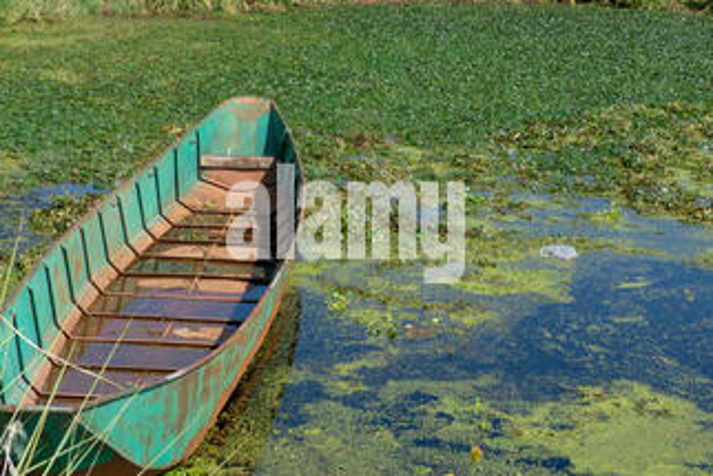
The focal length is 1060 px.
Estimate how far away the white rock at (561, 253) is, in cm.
910.9
